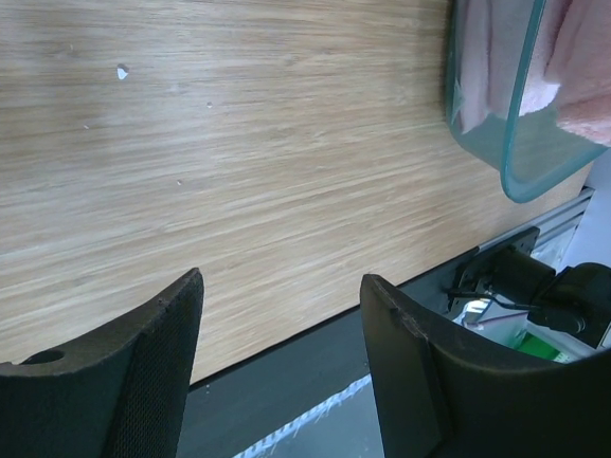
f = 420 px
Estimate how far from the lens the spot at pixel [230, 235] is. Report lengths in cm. about 25.5cm
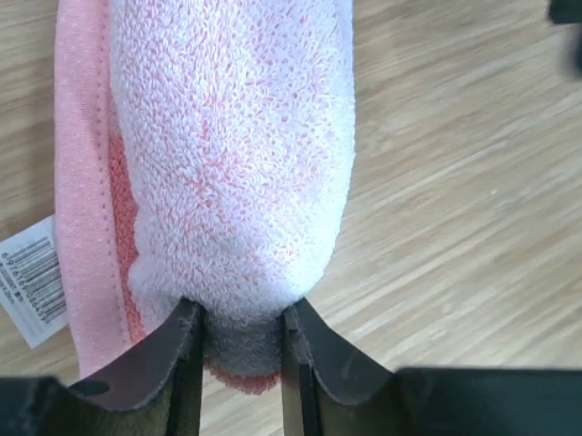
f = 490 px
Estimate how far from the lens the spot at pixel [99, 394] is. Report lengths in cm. about 7.0cm
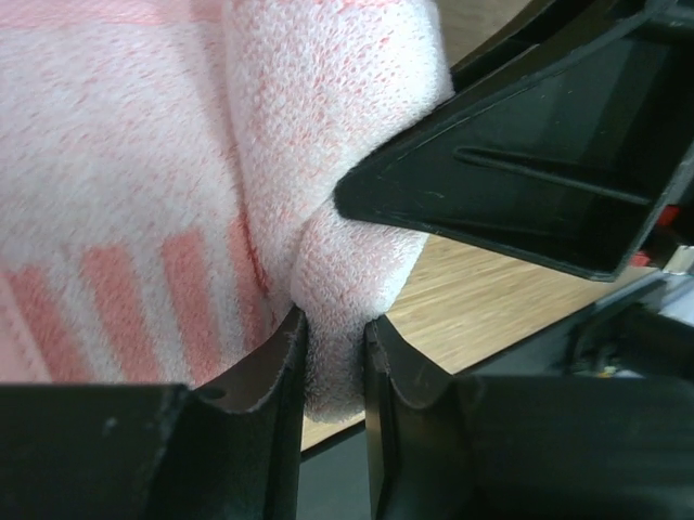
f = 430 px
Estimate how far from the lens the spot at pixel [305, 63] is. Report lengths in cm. about 10.6cm
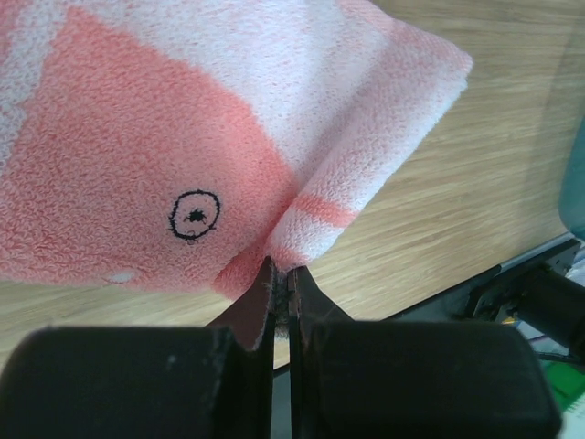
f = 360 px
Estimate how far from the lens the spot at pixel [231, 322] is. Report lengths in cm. about 8.3cm
